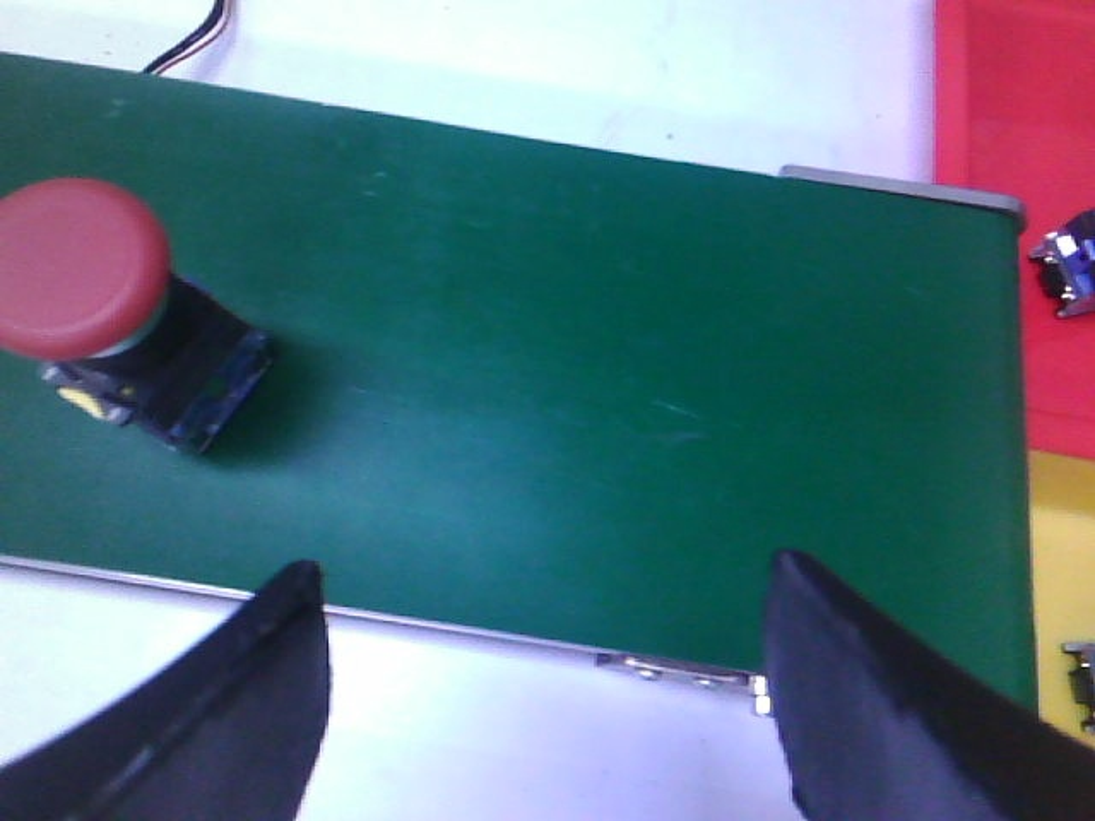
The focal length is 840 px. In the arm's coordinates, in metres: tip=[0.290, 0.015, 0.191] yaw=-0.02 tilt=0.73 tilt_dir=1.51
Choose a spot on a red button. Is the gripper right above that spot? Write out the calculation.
Red button: at (86, 255)
Where the gripper would land: (542, 682)
Offset right in the image ~ -0.089 m
Offset up in the image ~ 0.073 m
Image right, in the arm's axes = (cos(yaw), sin(yaw)) = (cos(-0.02), sin(-0.02)) = (1.000, -0.020)
Image up, in the arm's axes = (-sin(yaw), cos(yaw)) = (0.020, 1.000)
Move = offset right * image right + offset up * image up = -0.089 * (1.000, -0.020) + 0.073 * (0.020, 1.000) = (-0.088, 0.075) m
New position = tip + move = (0.290, 0.015) + (-0.088, 0.075) = (0.202, 0.090) m
Length of the move = sqrt((-0.088)**2 + 0.075**2) = 0.116 m
Lined up (within 0.02 m)? 0.116 >= 0.02, so no
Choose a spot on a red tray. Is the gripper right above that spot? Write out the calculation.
Red tray: at (1013, 59)
Where the gripper would land: (542, 682)
Offset right in the image ~ 0.207 m
Offset up in the image ~ 0.251 m
Image right, in the arm's axes = (cos(yaw), sin(yaw)) = (cos(-0.02), sin(-0.02)) = (1.000, -0.020)
Image up, in the arm's axes = (-sin(yaw), cos(yaw)) = (0.020, 1.000)
Move = offset right * image right + offset up * image up = 0.207 * (1.000, -0.020) + 0.251 * (0.020, 1.000) = (0.212, 0.247) m
New position = tip + move = (0.290, 0.015) + (0.212, 0.247) = (0.502, 0.262) m
Length of the move = sqrt(0.212**2 + 0.247**2) = 0.326 m
Lined up (within 0.02 m)? 0.326 >= 0.02, so no
